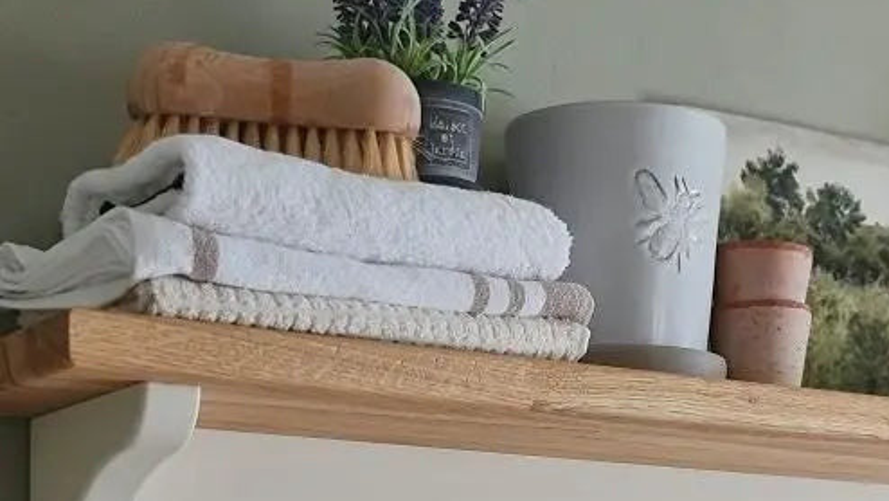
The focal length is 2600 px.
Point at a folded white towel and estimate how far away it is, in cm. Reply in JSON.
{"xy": [328, 209], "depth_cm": 126.1}
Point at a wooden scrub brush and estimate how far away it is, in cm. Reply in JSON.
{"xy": [278, 105], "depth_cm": 131.7}
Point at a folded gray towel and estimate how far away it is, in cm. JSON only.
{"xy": [355, 319], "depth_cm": 126.6}
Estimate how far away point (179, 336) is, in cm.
121.1
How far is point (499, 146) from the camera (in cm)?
153.2
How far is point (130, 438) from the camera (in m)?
1.266
